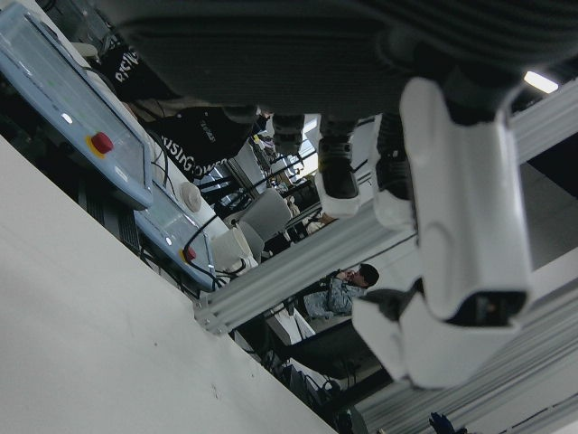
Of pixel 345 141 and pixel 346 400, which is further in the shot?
pixel 346 400

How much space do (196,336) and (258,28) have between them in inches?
22.45

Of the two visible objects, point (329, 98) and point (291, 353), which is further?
point (291, 353)

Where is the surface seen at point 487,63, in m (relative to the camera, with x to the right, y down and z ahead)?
(0.032, -0.025, 0.069)

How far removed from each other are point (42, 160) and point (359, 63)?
547 millimetres

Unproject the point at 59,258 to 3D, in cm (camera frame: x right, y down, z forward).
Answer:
(-22.7, 4.2, 40.9)

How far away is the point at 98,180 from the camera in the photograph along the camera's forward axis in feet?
1.928

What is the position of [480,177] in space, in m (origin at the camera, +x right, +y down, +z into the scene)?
(0.034, -0.007, 0.075)

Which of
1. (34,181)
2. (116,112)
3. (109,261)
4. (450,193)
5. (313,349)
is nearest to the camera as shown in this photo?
(450,193)

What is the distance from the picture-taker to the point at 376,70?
81 mm

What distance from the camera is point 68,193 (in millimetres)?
537

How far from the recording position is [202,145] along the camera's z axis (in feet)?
5.364

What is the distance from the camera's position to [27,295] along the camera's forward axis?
34.8cm

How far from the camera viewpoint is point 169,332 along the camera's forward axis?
20.83 inches

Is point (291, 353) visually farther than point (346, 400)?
No

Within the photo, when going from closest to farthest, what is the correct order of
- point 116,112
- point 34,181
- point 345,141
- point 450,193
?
1. point 450,193
2. point 345,141
3. point 34,181
4. point 116,112

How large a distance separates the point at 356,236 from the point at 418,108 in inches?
20.50

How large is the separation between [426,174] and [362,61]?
0.025m

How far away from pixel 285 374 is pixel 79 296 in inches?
29.27

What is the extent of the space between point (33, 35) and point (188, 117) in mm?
1004

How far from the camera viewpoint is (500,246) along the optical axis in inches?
2.90

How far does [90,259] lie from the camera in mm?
456

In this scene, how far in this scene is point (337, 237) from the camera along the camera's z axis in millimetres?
597
